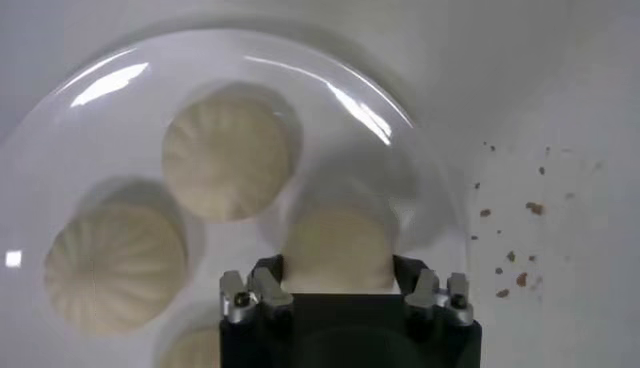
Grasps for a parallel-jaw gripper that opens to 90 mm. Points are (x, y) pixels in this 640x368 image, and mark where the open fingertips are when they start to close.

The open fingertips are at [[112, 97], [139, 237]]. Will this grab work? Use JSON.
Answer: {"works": false, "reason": "misses"}

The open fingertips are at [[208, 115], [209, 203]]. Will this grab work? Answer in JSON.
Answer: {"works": false, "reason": "too_narrow"}

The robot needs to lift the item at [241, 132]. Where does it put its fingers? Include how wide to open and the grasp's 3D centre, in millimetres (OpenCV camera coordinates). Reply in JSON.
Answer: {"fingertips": [[208, 90], [249, 222]], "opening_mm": 90, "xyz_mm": [-62, -18, 216]}

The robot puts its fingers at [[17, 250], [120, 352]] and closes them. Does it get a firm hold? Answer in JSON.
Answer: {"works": false, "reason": "slips"}

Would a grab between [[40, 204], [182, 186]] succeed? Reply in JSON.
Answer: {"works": false, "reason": "slips"}

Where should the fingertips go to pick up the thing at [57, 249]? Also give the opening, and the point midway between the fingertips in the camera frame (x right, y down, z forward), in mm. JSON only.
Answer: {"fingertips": [[72, 209], [172, 311]], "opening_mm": 90, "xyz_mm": [-129, 50, 210]}

